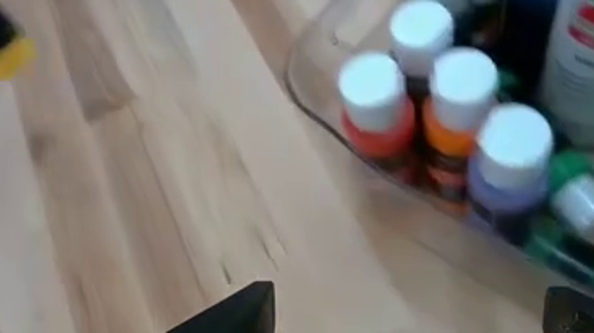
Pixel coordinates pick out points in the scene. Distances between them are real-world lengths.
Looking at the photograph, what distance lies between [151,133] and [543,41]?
10.10 inches

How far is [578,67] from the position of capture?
23.8cm

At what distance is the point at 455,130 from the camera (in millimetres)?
224

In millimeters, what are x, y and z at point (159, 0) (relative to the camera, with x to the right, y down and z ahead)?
(-106, -129, 447)

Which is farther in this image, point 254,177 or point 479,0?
point 254,177

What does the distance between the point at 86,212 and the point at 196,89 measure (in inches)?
4.36

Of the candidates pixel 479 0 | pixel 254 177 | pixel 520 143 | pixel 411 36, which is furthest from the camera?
pixel 254 177

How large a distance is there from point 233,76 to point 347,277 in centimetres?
17.3

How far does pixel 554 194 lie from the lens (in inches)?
10.08

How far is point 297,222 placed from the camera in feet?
1.043

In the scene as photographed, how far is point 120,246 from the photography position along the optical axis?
341 millimetres

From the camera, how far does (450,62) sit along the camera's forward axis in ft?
0.718

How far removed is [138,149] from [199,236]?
0.085 meters

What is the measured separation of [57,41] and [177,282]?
0.796 feet

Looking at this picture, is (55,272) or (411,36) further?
(55,272)

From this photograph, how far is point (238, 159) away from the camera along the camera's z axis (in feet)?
1.153

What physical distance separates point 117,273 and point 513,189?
0.240m

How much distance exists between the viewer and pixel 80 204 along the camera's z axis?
1.198 ft

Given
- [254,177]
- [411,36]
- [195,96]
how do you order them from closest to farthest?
1. [411,36]
2. [254,177]
3. [195,96]

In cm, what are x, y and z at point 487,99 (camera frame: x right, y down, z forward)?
(7.8, -2.7, 21.0)

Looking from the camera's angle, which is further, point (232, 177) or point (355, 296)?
point (232, 177)

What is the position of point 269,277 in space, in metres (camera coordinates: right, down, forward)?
(-0.015, 0.064, 0.304)

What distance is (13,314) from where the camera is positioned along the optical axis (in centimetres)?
33.6
